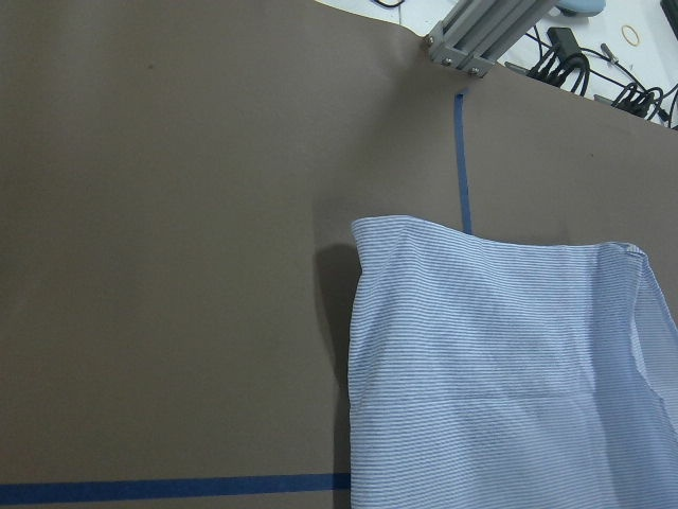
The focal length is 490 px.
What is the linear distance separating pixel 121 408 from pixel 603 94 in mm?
806

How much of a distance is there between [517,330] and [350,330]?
0.477ft

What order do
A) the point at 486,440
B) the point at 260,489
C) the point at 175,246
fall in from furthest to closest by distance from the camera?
the point at 486,440 > the point at 175,246 > the point at 260,489

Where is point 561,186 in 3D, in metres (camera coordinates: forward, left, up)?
(0.508, -0.229, 0.074)

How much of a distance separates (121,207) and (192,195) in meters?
0.05

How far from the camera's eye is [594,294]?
0.46 metres

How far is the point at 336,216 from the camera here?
38.5 cm

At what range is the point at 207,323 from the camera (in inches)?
12.56

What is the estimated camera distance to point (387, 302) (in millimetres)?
345

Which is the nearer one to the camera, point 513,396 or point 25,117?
point 25,117

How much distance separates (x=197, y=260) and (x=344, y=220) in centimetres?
11.9

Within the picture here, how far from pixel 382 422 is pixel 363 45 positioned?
330 millimetres

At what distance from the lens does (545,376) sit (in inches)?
16.15

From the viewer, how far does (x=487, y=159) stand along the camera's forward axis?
0.47 m

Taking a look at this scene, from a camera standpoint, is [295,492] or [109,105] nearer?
[295,492]

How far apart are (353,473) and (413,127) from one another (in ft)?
0.96

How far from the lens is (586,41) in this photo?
809 millimetres

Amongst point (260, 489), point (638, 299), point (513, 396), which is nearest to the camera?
point (260, 489)

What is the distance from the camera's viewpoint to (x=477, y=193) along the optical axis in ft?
1.50

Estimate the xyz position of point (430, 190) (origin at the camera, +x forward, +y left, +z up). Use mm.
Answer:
(433, -80, 59)

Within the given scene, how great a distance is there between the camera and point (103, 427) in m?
0.28

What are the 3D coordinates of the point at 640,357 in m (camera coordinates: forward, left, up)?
(0.464, -0.284, -0.095)

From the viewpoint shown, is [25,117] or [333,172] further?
[333,172]
